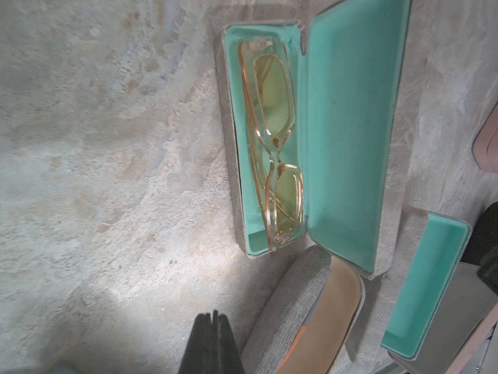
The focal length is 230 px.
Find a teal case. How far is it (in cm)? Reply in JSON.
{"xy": [446, 233], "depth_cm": 26.1}
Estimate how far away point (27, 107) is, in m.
0.130
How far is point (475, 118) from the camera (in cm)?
29.1
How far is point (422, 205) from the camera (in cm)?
29.6
